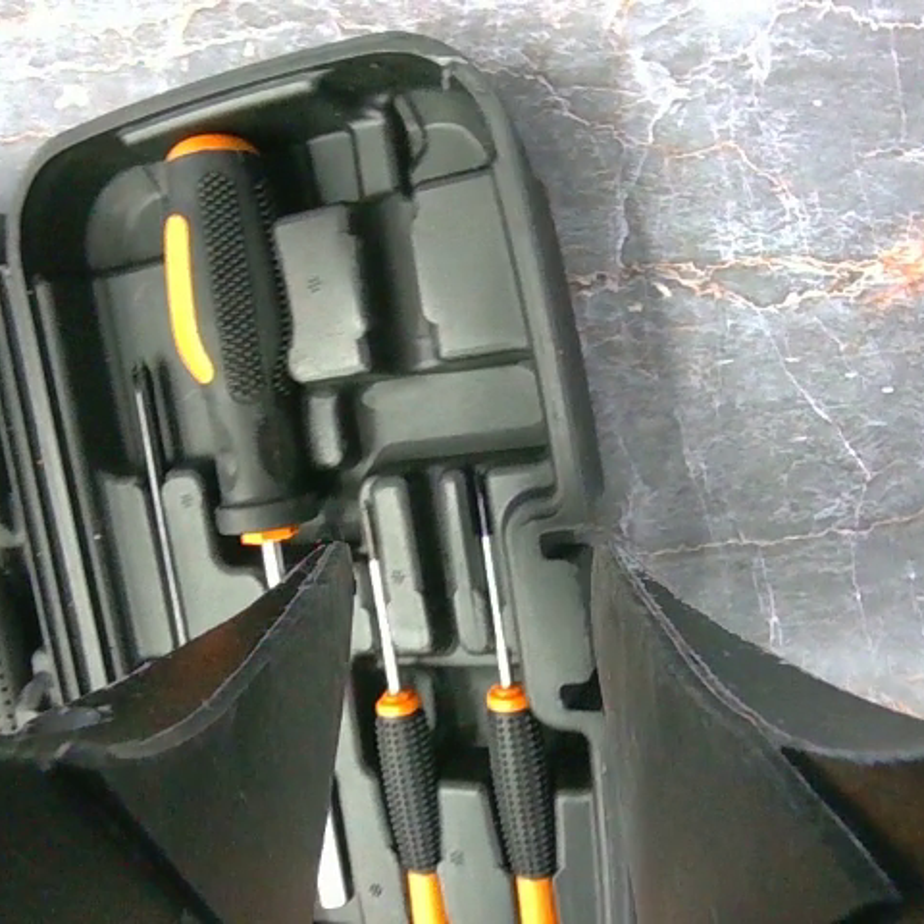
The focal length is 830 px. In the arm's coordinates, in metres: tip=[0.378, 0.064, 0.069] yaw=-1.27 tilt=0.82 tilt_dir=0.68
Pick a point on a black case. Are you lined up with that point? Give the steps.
Black case: at (434, 355)
Spot straight below the gripper: (524, 529)
Gap right in the image: about -0.023 m
Gap up in the image: about 0.037 m
Image right, in the arm's axes = (cos(yaw), sin(yaw)) = (cos(-1.27), sin(-1.27)) = (0.296, -0.955)
Image up, in the arm's axes = (-sin(yaw), cos(yaw)) = (0.955, 0.296)
Move = gap right * image right + gap up * image up = -0.023 * (0.296, -0.955) + 0.037 * (0.955, 0.296) = (0.029, 0.033) m
New position = tip + move = (0.378, 0.064) + (0.029, 0.033) = (0.407, 0.097) m
Distance to move = sqrt(0.029^2 + 0.033^2) = 0.044 m
Lined up (within 0.02 m)? 0.044 >= 0.02, so no
